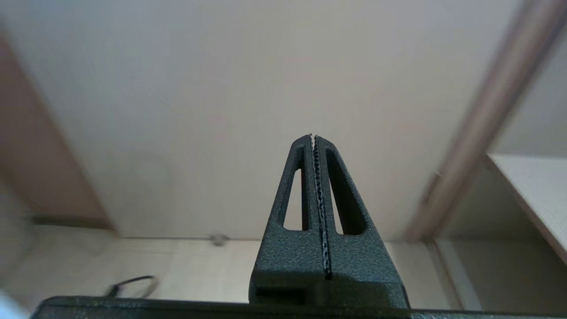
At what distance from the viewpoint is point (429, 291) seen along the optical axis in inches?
31.41

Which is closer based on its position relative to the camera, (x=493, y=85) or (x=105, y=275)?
(x=493, y=85)

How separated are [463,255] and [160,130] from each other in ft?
2.85

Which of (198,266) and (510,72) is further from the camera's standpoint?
(198,266)

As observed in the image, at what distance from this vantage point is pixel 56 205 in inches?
35.64

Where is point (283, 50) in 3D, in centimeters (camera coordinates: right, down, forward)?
(-0.2, -20.8, 53.3)

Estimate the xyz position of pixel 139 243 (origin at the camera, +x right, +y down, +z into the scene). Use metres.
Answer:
(-0.463, 0.259, 0.912)

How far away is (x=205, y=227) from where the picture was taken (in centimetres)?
89.7

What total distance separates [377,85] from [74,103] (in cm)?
65.2

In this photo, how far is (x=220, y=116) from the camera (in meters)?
0.63

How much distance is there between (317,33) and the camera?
512 millimetres

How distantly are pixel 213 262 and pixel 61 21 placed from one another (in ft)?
2.26

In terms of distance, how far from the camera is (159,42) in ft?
1.75

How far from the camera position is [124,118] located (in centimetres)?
64.5

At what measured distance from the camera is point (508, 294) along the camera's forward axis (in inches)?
28.60

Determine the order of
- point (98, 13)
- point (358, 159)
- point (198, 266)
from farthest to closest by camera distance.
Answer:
point (198, 266)
point (358, 159)
point (98, 13)

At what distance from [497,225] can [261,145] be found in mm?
684

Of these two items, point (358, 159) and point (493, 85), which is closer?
point (493, 85)

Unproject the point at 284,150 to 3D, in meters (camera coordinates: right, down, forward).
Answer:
(0.000, -0.027, 0.685)

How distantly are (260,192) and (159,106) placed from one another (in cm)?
33.4

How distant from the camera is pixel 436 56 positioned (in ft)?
1.74

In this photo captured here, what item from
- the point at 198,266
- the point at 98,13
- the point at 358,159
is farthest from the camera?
the point at 198,266

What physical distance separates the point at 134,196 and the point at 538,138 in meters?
1.00
